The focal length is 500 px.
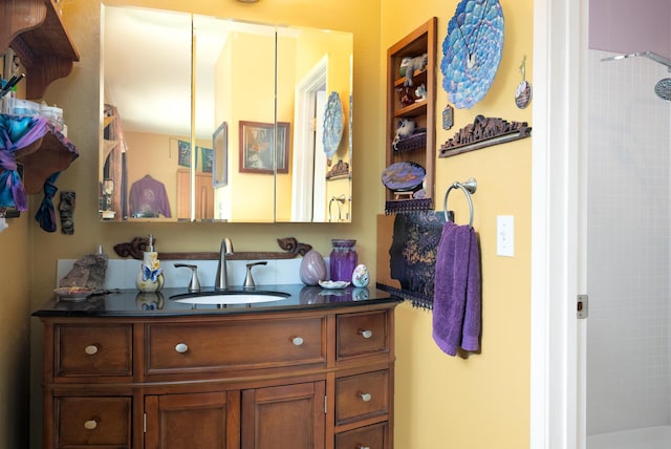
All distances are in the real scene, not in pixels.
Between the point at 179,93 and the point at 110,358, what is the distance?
3.62ft

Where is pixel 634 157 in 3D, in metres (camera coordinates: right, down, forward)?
(1.59, -0.35, 2.63)

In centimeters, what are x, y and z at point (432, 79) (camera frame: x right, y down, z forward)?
(38, -57, 194)

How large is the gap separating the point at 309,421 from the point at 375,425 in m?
0.29

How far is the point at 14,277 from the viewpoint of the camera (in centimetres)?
180

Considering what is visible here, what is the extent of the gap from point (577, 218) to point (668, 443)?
2.10 meters

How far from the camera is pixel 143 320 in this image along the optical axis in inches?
63.7

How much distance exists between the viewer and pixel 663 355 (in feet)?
8.79

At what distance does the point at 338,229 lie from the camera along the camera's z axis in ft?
7.89

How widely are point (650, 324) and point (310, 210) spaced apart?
1.94 m

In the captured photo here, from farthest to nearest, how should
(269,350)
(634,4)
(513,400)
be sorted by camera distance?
(634,4), (269,350), (513,400)

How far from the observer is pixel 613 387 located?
8.60 ft

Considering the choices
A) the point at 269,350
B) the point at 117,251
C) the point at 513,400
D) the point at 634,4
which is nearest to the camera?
the point at 513,400

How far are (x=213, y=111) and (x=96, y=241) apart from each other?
28.8 inches

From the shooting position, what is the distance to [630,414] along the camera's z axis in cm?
265

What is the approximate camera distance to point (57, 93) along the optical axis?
6.65 feet

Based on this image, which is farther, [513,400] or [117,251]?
[117,251]

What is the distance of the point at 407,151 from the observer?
89.4 inches

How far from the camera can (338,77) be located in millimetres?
2307

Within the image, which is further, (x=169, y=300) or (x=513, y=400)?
(x=169, y=300)

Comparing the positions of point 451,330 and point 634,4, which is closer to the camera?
point 451,330

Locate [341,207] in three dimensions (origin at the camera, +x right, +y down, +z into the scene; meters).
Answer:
(0.03, -0.08, 2.31)

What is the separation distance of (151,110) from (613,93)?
230cm
